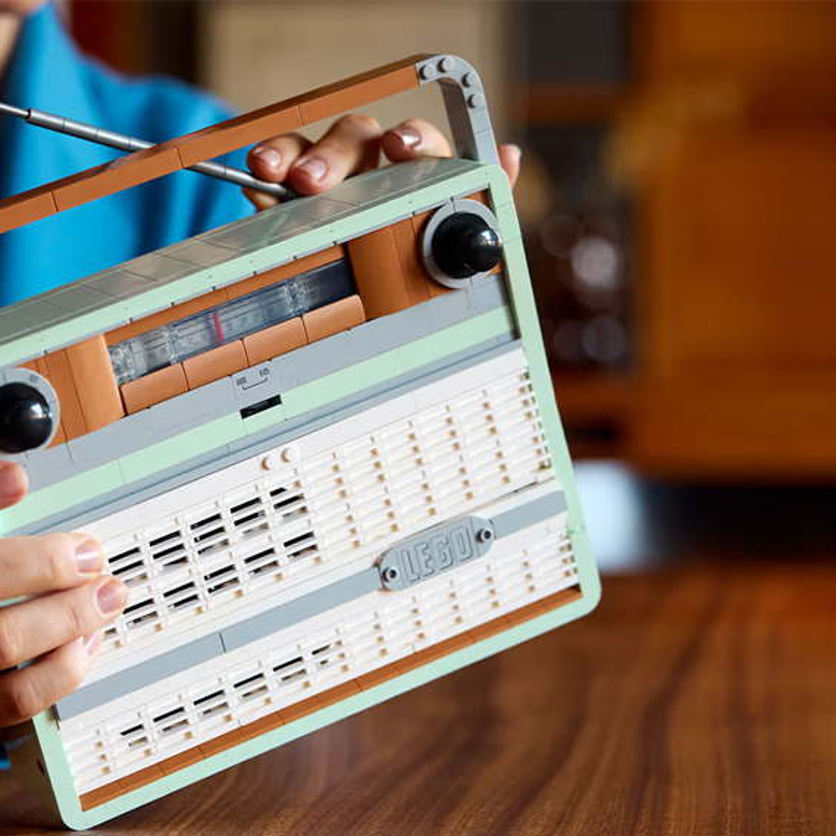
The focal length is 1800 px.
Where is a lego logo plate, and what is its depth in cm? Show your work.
Position in the image: (435, 551)
Opposite edges: (381, 575), (492, 528)
Apparent span = sqrt((492 - 381)**2 + (575 - 528)**2) = 121 px
Real span ~ 4.4 cm
Depth = focal length * real span / apparent span = 1800 * 4.4 / 121 = 65.5 cm
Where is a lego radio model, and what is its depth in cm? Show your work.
Position in the image: (265, 444)
Opposite edges: (12, 750), (517, 221)
Apparent span = sqrt((517 - 12)**2 + (750 - 221)**2) = 731 px
Real span ~ 26.0 cm
Depth = focal length * real span / apparent span = 1800 * 26.0 / 731 = 64.0 cm
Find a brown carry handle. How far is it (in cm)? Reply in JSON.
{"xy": [118, 179], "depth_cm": 62.1}
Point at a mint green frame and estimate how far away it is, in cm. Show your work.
Position in the image: (523, 319)
Opposite edges: (12, 754), (529, 284)
Apparent span = sqrt((529 - 12)**2 + (754 - 284)**2) = 699 px
Real span ~ 24.8 cm
Depth = focal length * real span / apparent span = 1800 * 24.8 / 699 = 63.9 cm
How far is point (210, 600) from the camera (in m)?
0.633
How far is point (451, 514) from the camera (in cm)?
66.1
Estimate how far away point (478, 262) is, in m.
0.641
